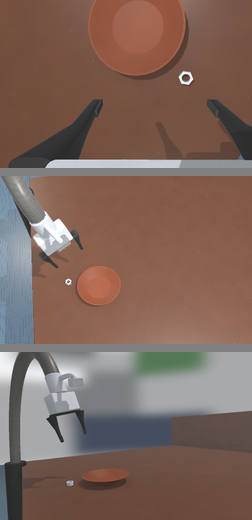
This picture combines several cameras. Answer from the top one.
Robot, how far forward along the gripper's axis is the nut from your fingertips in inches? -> 4.9 inches.
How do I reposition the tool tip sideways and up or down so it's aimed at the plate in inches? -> 0.8 inches to the left and 2.2 inches up.
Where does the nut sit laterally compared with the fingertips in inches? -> From here, 2.4 inches to the right.
